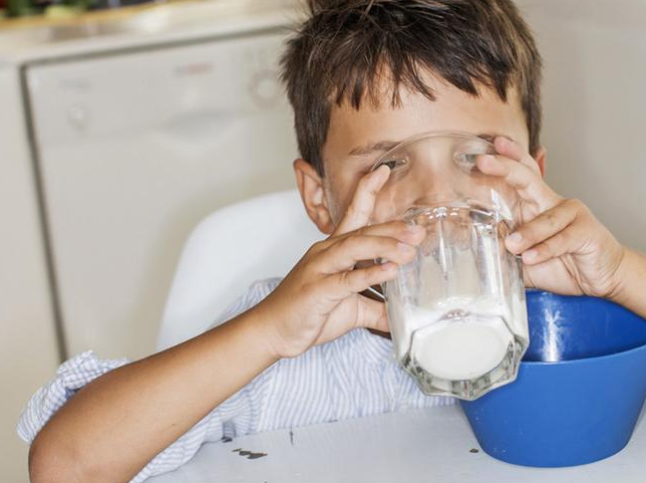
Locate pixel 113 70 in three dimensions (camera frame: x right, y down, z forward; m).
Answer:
(-0.38, -0.31, 2.17)

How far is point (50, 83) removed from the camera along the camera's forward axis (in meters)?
2.14

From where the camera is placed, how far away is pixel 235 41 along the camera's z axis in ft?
7.36

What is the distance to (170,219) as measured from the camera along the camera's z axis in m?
2.27

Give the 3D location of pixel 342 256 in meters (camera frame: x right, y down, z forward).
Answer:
(0.01, 0.01, 0.83)

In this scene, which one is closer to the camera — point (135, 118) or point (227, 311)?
point (227, 311)

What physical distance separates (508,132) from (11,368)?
4.45 ft

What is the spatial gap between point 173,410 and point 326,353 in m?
0.23

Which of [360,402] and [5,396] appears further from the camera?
[5,396]

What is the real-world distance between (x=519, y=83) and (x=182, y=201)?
4.10 feet

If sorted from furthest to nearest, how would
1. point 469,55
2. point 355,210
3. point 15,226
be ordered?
point 15,226 → point 469,55 → point 355,210

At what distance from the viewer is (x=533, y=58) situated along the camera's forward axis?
3.85 ft

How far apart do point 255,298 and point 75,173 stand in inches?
42.6

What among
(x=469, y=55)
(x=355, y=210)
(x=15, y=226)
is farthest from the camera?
(x=15, y=226)

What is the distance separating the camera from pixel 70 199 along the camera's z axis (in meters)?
2.20

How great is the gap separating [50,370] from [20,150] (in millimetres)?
401

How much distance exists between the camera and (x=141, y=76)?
219cm

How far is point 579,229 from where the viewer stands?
2.84 feet

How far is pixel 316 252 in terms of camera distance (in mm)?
870

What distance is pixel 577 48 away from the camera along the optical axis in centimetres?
184

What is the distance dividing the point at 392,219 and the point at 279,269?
49 cm

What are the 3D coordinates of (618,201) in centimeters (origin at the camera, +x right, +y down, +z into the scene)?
(45, -6, 178)

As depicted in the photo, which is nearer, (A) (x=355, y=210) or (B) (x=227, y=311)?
(A) (x=355, y=210)
